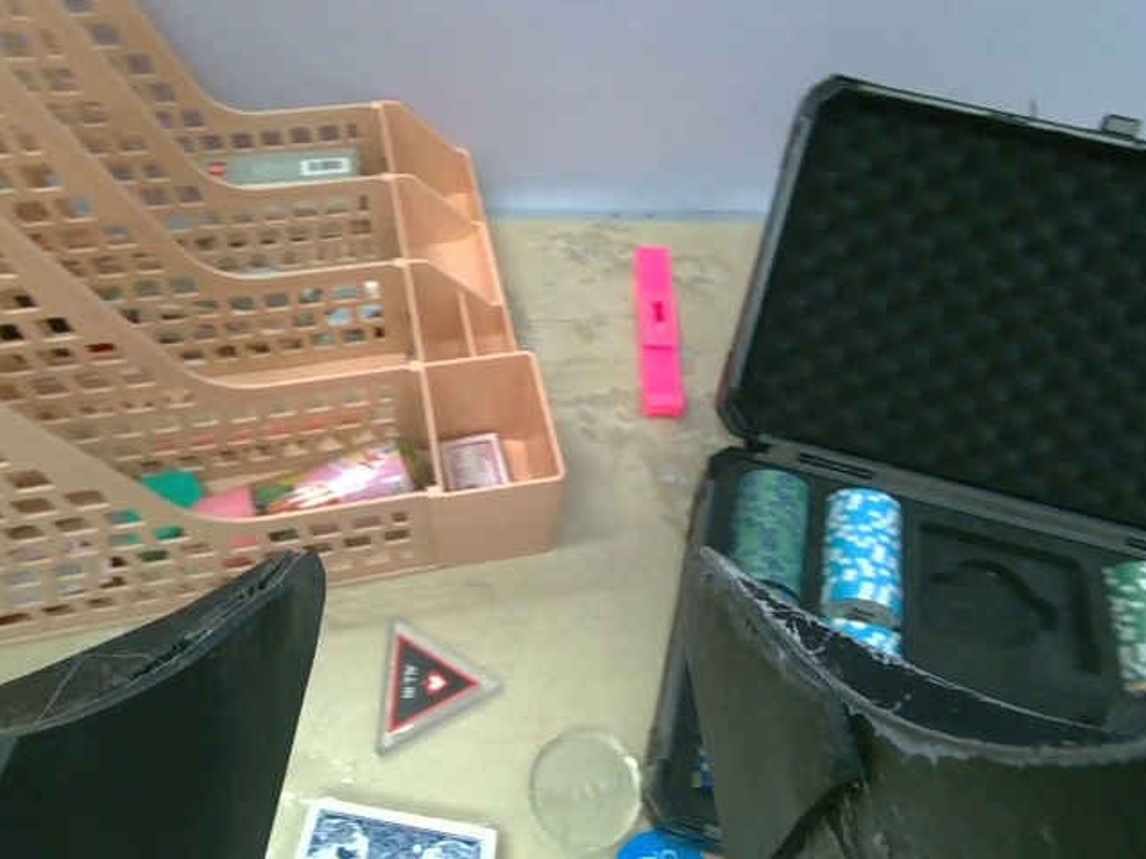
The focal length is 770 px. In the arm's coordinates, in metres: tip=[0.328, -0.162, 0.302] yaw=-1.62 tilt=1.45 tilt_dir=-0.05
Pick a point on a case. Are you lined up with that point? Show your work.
Case: at (1010, 353)
Going straight down, the gripper lands at: (483, 822)
Offset right in the image: about 0.296 m
Offset up in the image: about 0.235 m
Image right, in the arm's axes = (cos(yaw), sin(yaw)) = (cos(-1.62), sin(-1.62)) = (-0.049, -0.999)
Image up, in the arm's axes = (-sin(yaw), cos(yaw)) = (0.999, -0.049)
Move = offset right * image right + offset up * image up = 0.296 * (-0.049, -0.999) + 0.235 * (0.999, -0.049) = (0.220, -0.307) m
New position = tip + move = (0.328, -0.162) + (0.220, -0.307) = (0.548, -0.469) m
Length of the move = sqrt(0.220^2 + (-0.307)^2) = 0.378 m
Lined up (within 0.02 m)? 0.378 >= 0.02, so no
